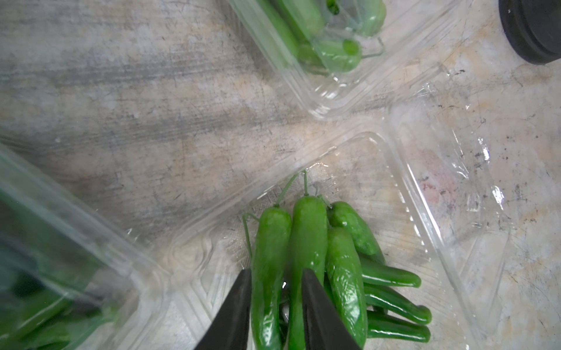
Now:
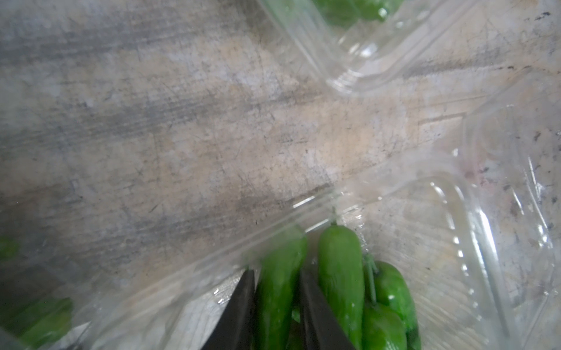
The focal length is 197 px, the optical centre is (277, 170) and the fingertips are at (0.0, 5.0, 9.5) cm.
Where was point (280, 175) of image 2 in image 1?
[275, 175]
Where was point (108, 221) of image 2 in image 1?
[141, 205]
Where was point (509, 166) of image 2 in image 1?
[443, 177]
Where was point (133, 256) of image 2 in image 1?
[158, 233]
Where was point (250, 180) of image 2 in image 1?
[252, 178]
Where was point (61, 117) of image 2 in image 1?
[114, 124]
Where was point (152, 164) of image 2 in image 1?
[179, 163]
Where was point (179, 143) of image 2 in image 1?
[200, 148]
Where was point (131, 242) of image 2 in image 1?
[158, 222]
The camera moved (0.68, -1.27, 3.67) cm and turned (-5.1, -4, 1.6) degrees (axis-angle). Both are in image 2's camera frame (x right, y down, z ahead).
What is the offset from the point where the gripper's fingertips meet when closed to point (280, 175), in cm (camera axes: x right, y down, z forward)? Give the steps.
Match in image 1: (275, 175)
Lens distortion: small
With the camera's turn undone = (275, 175) rotated by (5.1, 4, -1.6) degrees = (289, 157)
Disparity in y = 157 - 175 = -18 px
Pixels from centre = 157 - 170 = -13 px
Depth = (focal length × move down - pixels from centre × move ahead) / disparity = (197 × (-1.27) - (-13) × 3.67) / (-18) = (-250.19 - (-47.71)) / (-18) = -202.48 / (-18) = 11.2 cm
Right of the camera = (x - centre x) × depth / focal length = (280 - 277) × 11.2 / 197 = 0.2 cm
Down from the camera = (y - centre y) × depth / focal length = (175 - 170) × 11.2 / 197 = 0.3 cm
Offset = (right, down, depth) - fingertips = (0.2, 0.3, 11.2) - (0.0, 5.0, 9.5) = (0.2, -4.7, 1.7) cm
Between the fingers? no
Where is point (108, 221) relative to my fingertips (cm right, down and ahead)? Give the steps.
Match in image 1: (141, 205)
Lens distortion: small
With the camera's turn undone = (141, 205) rotated by (5.1, 4, -1.6) degrees = (163, 189)
Disparity in x = 163 - 108 = 55 px
Pixels from centre = 163 - 277 = -114 px
Depth = (focal length × move right - pixels from centre × move ahead) / disparity = (197 × 0.68 - (-114) × 3.67) / 55 = (133.96 - (-418.38)) / 55 = 552.34 / 55 = 10.0 cm
Right of the camera ≈ -8.6 cm
Down from the camera ≈ 2.4 cm
Offset = (right, down, depth) - fingertips = (-8.6, 2.4, 10.0) - (0.0, 5.0, 9.5) = (-8.6, -2.6, 0.5) cm
Between the fingers? no
